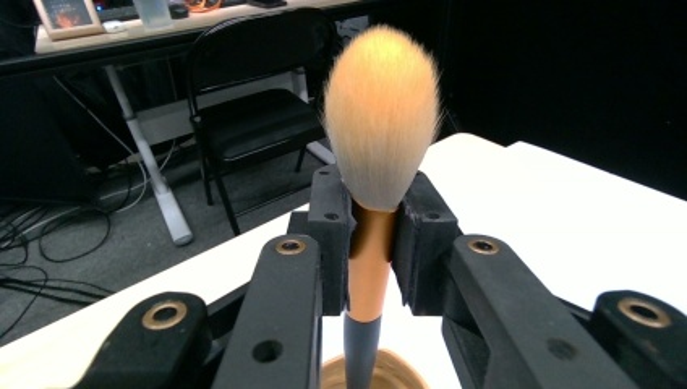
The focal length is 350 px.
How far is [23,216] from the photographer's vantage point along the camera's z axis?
139.6 cm

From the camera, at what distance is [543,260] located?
0.341 meters

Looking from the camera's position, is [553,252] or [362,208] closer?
[362,208]

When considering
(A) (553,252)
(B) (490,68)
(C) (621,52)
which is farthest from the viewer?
(B) (490,68)

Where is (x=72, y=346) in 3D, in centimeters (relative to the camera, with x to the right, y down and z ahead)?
(-23.8, 13.3, 30.6)

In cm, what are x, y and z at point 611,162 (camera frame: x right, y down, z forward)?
(71.5, -8.5, 93.1)

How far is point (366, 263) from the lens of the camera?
102 millimetres

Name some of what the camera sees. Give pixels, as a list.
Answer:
- cup [378, 373]
- makeup brush [381, 132]

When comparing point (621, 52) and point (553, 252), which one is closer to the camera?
point (553, 252)

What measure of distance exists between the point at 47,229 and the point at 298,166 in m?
1.062

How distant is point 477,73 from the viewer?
3.983 feet

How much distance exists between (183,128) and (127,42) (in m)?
0.708

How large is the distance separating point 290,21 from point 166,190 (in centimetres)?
99.2

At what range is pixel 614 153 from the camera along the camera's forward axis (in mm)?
915

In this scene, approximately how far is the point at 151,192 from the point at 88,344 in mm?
1477

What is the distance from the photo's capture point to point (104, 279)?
3.972 feet

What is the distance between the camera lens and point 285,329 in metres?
0.053

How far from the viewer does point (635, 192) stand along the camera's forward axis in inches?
16.62
